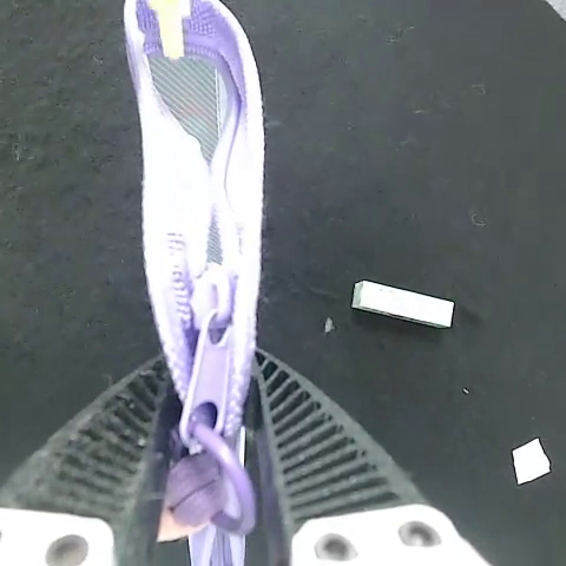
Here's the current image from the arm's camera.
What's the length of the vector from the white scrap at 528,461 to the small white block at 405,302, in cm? They're about 13 centimetres apart.
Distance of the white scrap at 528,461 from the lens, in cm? About 33 centimetres.
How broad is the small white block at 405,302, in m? I'd estimate 0.02 metres.
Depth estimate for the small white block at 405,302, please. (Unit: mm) I'd estimate 324 millimetres.
